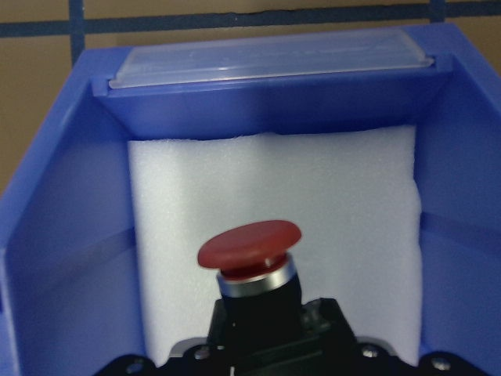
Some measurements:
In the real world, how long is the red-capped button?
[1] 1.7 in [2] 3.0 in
1

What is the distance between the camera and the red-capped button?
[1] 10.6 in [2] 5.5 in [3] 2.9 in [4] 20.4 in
2

